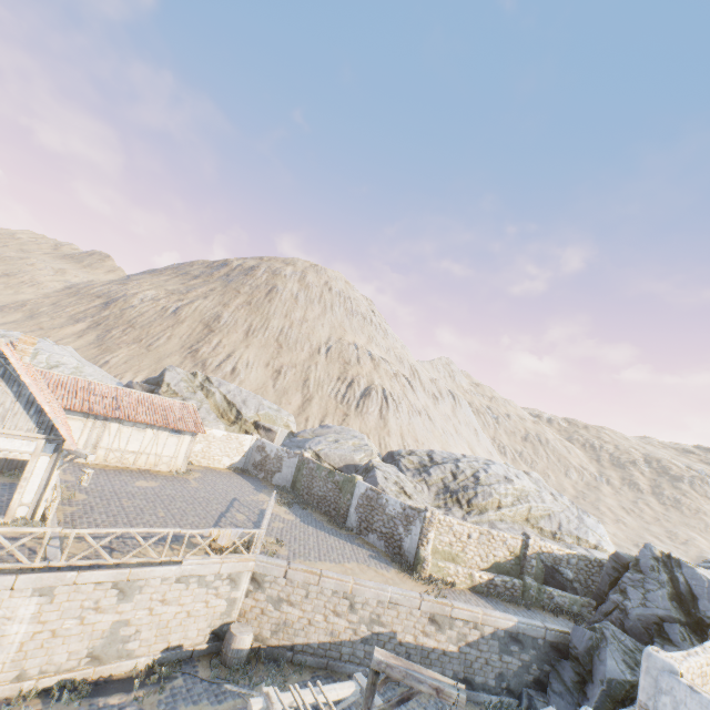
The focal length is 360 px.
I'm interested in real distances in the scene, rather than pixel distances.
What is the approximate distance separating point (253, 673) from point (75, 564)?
734cm

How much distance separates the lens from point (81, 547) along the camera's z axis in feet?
39.9

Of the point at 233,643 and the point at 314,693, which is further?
the point at 233,643

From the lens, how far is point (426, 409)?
71.7 metres

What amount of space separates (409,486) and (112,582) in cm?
1902

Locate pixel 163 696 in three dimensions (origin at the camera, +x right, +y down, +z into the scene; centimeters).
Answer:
(-607, 1083, 1127)

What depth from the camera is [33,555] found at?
36.1 feet

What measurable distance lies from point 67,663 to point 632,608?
2112cm

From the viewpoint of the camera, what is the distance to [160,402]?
25.8 meters

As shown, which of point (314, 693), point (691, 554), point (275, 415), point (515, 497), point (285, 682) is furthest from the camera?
point (691, 554)

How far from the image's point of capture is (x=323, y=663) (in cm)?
1448

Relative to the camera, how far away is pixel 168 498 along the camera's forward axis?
752 inches

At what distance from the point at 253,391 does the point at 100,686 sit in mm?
45127

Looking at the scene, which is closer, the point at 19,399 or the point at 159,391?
the point at 19,399

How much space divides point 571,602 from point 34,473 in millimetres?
25479

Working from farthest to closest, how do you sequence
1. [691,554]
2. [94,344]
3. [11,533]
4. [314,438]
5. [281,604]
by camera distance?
[691,554] > [94,344] > [314,438] > [281,604] > [11,533]

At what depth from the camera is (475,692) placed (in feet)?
49.8

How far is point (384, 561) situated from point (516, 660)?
271 inches

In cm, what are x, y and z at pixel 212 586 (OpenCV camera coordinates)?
(-548, 889, 1365)

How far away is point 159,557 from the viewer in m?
12.5

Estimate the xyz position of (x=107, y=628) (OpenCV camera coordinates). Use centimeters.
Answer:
(-798, 880, 1142)

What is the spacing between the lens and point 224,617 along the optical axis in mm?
14023

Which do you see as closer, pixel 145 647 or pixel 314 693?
pixel 314 693
